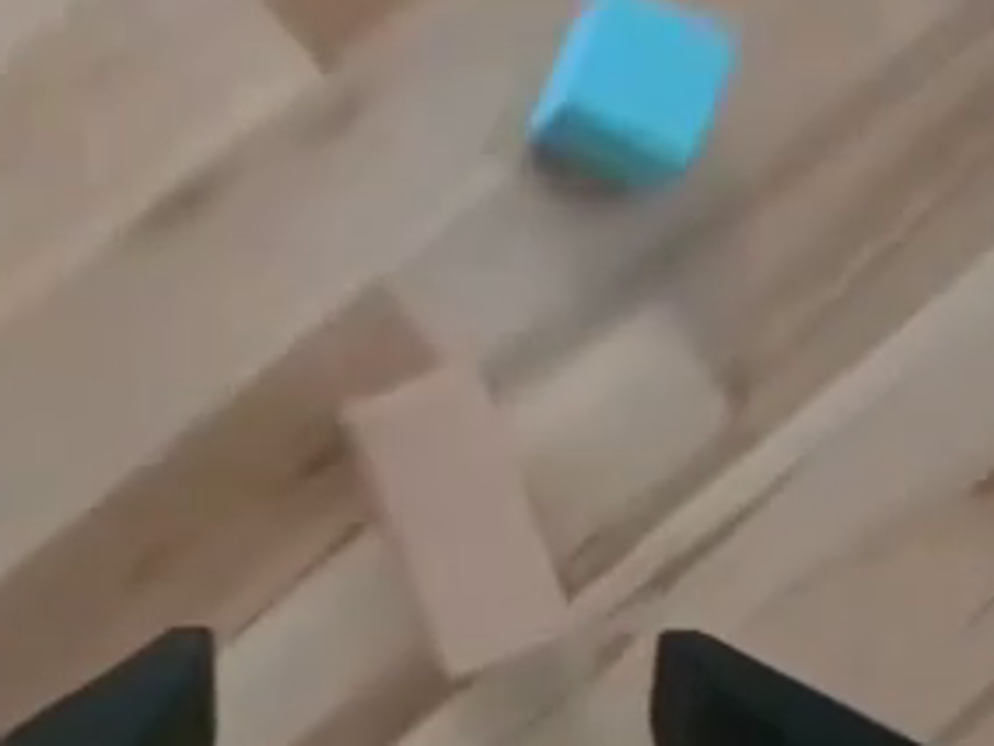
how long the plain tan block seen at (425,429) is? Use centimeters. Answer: 6.1 centimeters.
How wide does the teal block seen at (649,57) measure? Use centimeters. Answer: 3.5 centimeters.
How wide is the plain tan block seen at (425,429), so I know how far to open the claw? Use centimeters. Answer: 3.0 centimeters.
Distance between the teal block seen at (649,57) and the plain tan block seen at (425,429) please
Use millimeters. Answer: 91 millimeters.
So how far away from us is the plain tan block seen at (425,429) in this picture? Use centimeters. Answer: 23.8 centimeters.
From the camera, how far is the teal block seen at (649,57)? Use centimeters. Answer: 23.7 centimeters.
